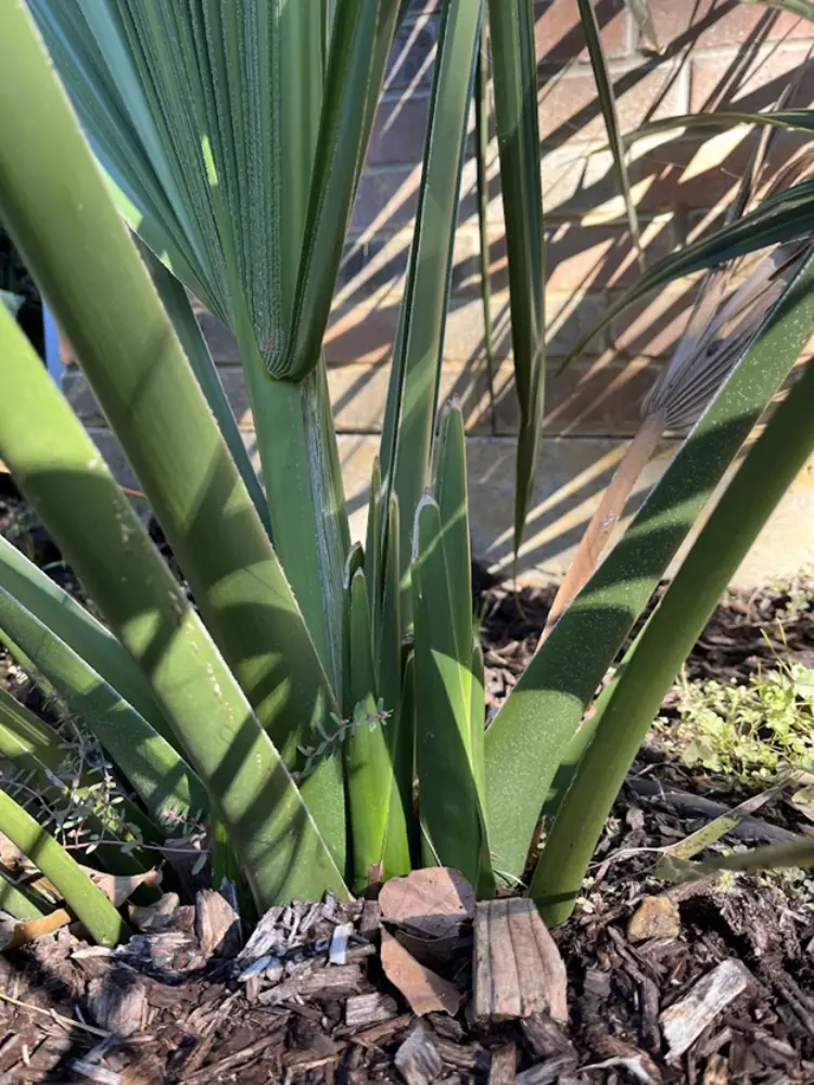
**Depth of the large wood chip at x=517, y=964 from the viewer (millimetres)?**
798 millimetres

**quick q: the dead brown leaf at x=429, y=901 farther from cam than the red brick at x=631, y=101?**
No

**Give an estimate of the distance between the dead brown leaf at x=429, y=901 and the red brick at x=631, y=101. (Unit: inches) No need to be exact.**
45 inches

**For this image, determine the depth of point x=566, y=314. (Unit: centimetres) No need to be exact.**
167 centimetres

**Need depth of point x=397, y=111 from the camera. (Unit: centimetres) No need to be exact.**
167 centimetres

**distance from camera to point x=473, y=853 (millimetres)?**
876 millimetres

